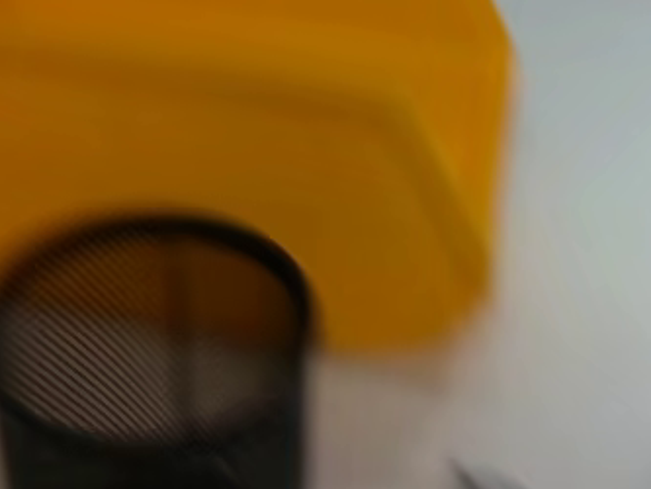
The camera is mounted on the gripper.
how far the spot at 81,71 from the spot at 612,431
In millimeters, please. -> Around 213 millimeters.
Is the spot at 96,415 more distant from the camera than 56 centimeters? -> Nope.
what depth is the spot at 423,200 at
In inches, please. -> Around 14.7 inches.
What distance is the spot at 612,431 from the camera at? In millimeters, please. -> Around 409 millimeters.
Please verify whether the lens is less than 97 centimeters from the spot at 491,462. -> Yep.
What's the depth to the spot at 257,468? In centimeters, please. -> Around 28.3 centimeters.
